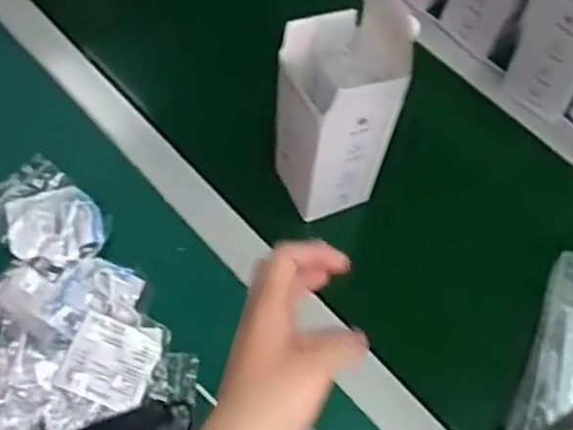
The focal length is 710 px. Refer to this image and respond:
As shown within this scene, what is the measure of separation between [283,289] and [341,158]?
27.4 cm

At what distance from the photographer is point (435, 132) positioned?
0.82 m

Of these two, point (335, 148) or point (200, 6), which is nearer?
point (335, 148)

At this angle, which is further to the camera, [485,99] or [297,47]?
[485,99]

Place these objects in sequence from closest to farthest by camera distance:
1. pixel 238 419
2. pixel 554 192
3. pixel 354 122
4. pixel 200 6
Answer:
pixel 238 419, pixel 354 122, pixel 554 192, pixel 200 6

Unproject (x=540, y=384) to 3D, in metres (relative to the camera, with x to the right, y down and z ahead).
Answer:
(0.205, 0.136, 0.578)

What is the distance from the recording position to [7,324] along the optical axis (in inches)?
23.61

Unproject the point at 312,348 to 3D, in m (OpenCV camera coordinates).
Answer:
(0.013, 0.063, 0.340)

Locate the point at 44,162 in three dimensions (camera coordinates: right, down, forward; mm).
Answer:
(-237, -52, 702)

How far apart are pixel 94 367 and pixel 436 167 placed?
0.44 metres

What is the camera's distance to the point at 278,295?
35.7 centimetres

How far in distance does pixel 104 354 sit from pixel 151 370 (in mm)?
40

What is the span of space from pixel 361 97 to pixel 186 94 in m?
0.67

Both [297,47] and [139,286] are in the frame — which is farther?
[139,286]

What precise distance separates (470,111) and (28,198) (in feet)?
1.58

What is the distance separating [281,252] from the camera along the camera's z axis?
37.9 cm

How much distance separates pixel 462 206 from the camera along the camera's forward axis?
2.650ft

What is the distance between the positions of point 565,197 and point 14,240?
1.851 ft

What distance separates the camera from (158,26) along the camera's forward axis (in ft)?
3.81

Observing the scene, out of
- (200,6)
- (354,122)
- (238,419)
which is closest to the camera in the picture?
(238,419)

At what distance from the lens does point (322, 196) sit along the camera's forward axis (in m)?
0.66

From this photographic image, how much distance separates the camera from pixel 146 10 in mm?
1159

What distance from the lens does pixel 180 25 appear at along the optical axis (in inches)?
45.36
